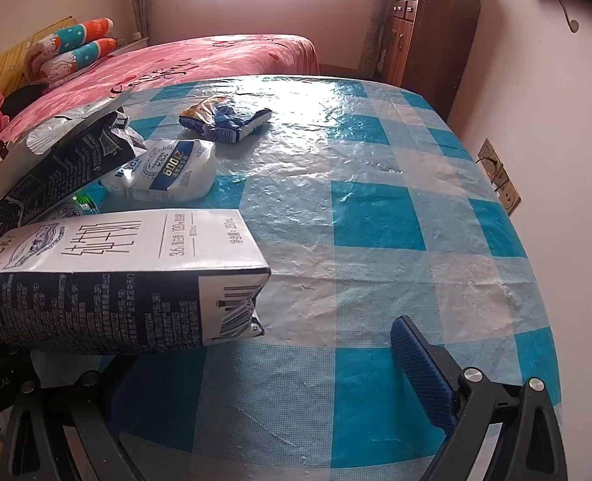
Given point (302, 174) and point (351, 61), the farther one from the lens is point (351, 61).
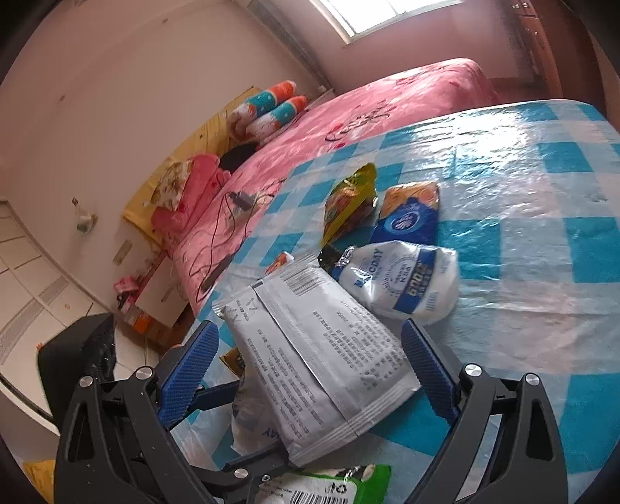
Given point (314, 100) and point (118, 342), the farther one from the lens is point (314, 100).
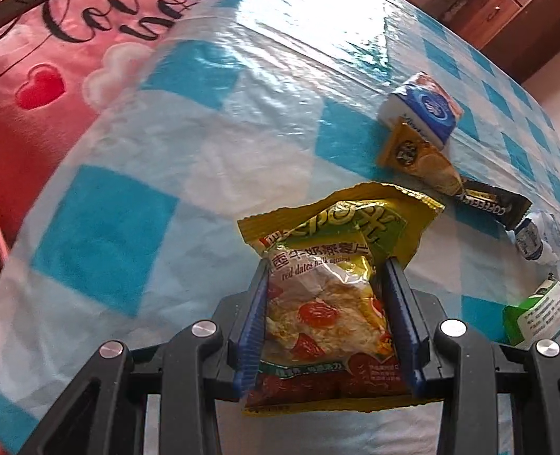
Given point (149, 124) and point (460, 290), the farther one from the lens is point (460, 290).
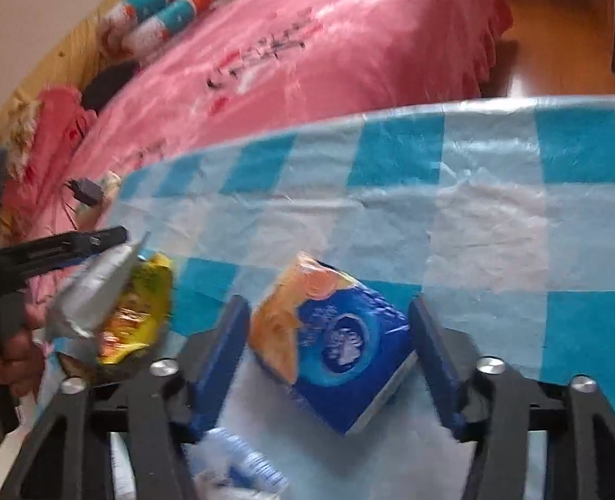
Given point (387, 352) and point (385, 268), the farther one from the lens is point (385, 268).
